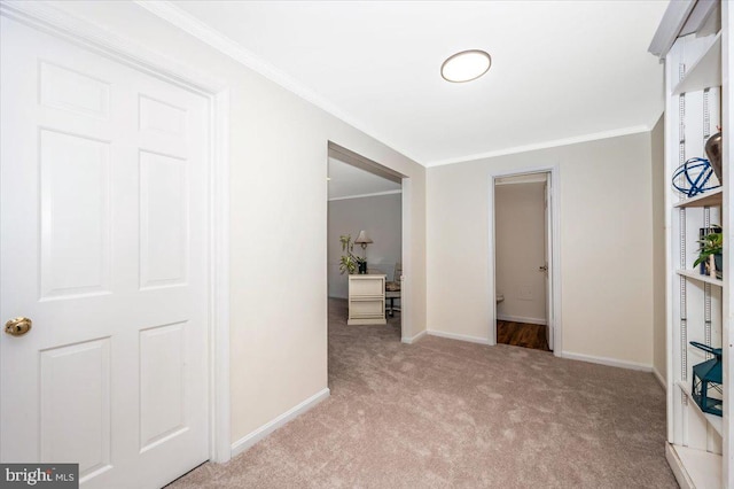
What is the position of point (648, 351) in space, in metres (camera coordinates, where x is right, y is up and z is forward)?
(2.74, -1.05, 2.89)

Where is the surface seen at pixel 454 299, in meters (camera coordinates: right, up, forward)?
(1.17, -0.73, 3.95)

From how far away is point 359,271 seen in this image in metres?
5.35

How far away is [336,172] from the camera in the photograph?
4.82 meters

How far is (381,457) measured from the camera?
5.57 ft

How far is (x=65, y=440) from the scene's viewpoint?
47.7 inches

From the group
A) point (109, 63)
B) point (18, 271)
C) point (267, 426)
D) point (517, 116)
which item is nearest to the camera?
point (18, 271)

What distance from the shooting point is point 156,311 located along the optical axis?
4.84ft

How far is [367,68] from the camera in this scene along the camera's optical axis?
1969 millimetres

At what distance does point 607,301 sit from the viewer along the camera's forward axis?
3074mm

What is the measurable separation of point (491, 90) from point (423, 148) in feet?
4.52

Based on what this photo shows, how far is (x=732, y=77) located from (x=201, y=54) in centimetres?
229

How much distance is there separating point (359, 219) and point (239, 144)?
525 cm

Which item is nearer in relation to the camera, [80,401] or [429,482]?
[80,401]

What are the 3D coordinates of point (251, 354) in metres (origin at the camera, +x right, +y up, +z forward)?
(-0.71, -0.67, 1.82)

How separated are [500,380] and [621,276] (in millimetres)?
1676

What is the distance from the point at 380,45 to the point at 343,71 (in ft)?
1.18

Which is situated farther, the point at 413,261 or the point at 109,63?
the point at 413,261

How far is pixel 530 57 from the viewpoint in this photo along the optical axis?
6.05ft

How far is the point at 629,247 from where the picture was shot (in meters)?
2.98

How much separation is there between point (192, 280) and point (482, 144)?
126 inches

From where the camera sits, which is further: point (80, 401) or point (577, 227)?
point (577, 227)

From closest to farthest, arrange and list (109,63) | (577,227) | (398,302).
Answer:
(109,63) → (577,227) → (398,302)
